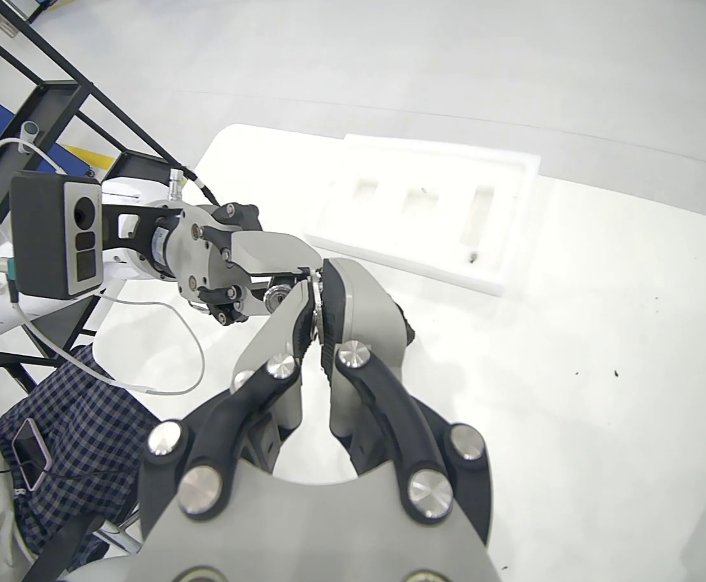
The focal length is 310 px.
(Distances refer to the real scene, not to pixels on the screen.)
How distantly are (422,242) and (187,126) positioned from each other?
1895 mm

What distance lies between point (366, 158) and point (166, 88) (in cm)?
224.2

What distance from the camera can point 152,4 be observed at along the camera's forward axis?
2.475 metres

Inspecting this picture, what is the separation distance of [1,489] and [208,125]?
1787 mm

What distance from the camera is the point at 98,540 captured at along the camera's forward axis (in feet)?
1.822

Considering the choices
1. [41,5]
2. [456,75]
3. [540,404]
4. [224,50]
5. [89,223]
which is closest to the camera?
[89,223]

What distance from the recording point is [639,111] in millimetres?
1075

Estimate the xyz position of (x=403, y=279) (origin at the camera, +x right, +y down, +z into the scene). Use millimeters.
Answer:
(72, -18, 467)

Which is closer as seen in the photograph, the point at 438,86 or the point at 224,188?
the point at 224,188

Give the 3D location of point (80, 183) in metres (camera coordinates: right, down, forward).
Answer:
(-0.152, -0.060, 0.149)

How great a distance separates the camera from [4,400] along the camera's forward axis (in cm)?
142.1

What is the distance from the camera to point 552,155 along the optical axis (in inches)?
43.66

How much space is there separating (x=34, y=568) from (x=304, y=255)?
0.769 meters

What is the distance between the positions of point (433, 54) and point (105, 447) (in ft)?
6.201

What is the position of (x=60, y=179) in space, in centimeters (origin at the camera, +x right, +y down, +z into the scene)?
(-15.1, -5.8, 13.6)

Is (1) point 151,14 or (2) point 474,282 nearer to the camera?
(2) point 474,282

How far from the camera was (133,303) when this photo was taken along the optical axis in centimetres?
57.5

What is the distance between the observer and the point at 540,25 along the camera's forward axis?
4.263ft

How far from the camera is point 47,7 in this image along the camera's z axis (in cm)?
350.5

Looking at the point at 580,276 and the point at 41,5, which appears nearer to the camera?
the point at 580,276

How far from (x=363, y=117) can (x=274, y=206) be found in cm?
104.7

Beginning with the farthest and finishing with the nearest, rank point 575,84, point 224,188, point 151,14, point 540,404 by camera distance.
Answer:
point 151,14 > point 575,84 > point 224,188 > point 540,404

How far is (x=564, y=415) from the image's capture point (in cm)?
37.2
